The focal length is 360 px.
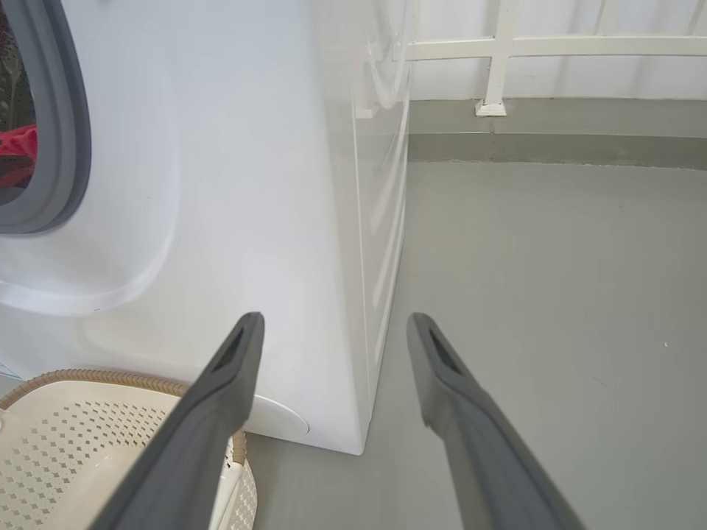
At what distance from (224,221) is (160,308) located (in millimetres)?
123

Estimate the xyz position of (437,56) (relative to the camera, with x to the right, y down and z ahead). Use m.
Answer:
(0.211, -0.535, 0.982)

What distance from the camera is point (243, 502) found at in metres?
0.31

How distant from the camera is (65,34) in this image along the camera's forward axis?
6.72 inches

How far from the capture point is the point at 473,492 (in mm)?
63

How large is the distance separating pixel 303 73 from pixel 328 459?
1.357 ft

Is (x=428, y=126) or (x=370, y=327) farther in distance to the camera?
(x=428, y=126)

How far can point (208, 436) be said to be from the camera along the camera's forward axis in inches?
2.56

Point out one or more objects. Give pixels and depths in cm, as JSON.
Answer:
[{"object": "washing machine", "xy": [206, 185], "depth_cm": 18.8}, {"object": "grey seal", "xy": [73, 132], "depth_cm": 20.3}]

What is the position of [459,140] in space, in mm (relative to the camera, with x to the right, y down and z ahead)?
(264, -315, 965)

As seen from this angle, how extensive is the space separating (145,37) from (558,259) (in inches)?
27.52

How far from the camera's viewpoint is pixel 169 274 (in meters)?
0.24

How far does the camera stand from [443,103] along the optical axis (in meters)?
1.13

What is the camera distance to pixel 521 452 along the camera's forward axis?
0.07 m

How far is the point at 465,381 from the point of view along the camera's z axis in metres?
0.08

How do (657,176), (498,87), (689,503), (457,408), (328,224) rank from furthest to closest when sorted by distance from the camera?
(498,87) → (657,176) → (689,503) → (328,224) → (457,408)

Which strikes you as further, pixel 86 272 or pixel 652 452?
pixel 652 452

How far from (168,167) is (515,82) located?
3.792 feet
